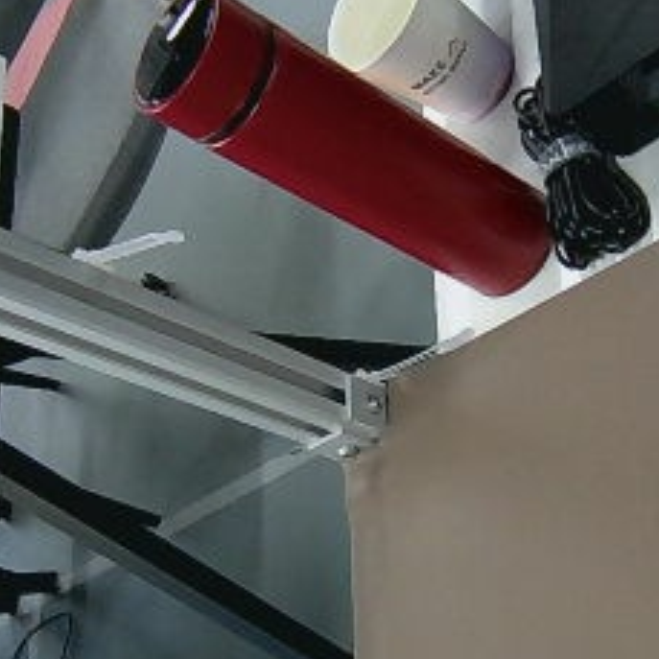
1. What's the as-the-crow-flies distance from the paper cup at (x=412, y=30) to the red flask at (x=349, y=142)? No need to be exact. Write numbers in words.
twelve centimetres
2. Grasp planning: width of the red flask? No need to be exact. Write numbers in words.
seven centimetres
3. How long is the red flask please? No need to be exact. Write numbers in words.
twenty-four centimetres
